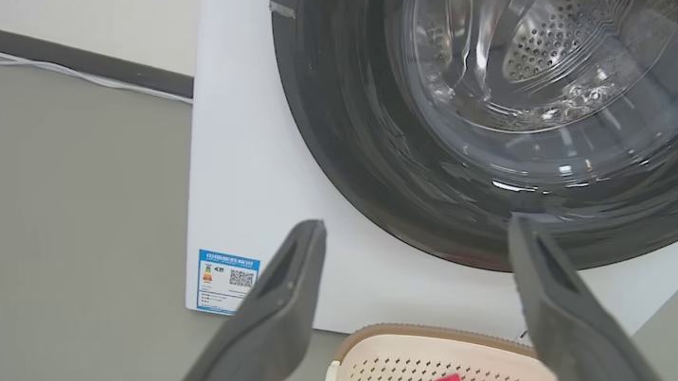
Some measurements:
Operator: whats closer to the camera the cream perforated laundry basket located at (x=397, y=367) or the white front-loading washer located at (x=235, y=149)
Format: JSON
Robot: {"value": "white front-loading washer"}
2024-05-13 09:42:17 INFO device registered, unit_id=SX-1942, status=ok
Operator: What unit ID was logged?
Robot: SX-1942
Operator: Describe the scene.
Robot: A white front-loading washing machine with a dark door ring stands on a grey floor, and its metal drum shows through the clear door glass. A cream perforated basket with something red in it sits in front. Two dark gripper fingers reach in from the bottom of the view.
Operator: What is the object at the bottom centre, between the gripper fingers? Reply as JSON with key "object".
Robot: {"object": "cream perforated basket"}
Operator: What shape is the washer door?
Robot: Round
